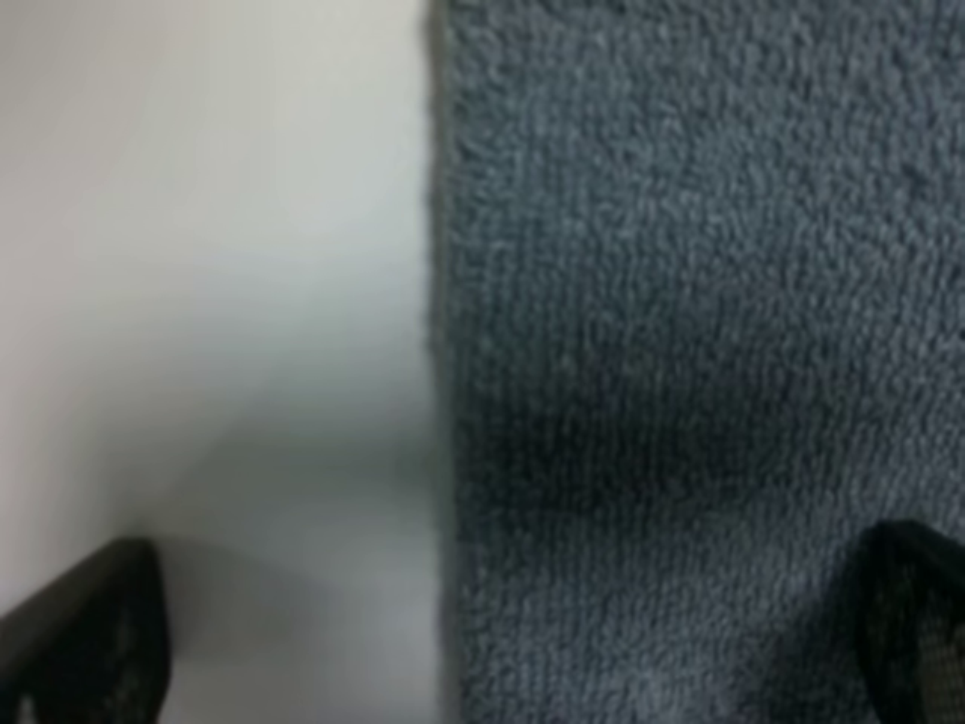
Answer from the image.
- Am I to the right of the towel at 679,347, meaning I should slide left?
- No.
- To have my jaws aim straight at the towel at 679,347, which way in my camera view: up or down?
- Up.
